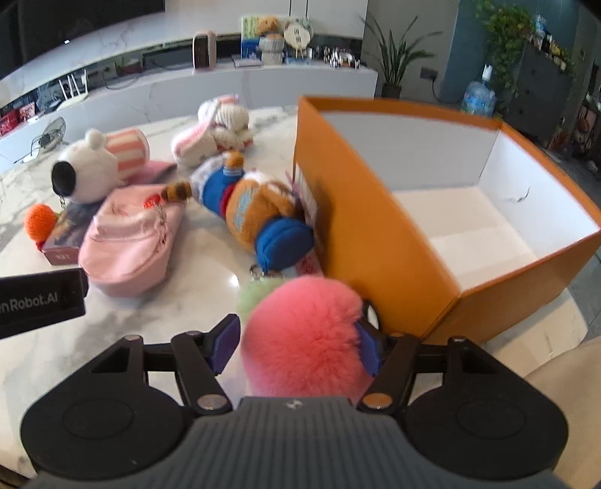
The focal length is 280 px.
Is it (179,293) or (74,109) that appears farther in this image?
(74,109)

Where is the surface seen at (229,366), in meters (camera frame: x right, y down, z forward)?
(-0.045, 0.077, 0.179)

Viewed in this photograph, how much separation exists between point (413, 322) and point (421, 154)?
25.0cm

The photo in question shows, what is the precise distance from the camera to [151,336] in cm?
18.8

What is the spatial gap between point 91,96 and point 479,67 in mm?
2779

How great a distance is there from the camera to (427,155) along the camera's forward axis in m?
0.30

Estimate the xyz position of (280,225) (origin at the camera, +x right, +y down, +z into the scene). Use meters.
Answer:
(-0.010, -0.019, 0.190)

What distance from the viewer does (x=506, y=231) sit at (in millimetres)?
294

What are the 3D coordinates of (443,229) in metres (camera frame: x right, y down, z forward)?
(0.168, -0.027, 0.288)

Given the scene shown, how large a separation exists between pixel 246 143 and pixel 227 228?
0.15 m

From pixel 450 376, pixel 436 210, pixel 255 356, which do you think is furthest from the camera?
pixel 436 210

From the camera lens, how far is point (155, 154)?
36.9 cm

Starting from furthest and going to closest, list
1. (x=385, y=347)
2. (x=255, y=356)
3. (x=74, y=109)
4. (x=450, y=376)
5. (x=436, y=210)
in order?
(x=74, y=109)
(x=436, y=210)
(x=255, y=356)
(x=385, y=347)
(x=450, y=376)

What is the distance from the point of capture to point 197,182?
0.760 feet

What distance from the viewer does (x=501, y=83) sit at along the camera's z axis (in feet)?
4.86

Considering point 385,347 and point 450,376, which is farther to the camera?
point 385,347

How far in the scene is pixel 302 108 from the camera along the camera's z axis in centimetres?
22.3

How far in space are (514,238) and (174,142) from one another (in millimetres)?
449

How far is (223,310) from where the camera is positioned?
8.21 inches

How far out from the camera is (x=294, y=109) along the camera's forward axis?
0.50 meters

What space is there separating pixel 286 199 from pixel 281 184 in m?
0.02

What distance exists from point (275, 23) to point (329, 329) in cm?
166.8

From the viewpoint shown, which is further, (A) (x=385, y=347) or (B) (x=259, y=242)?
(B) (x=259, y=242)
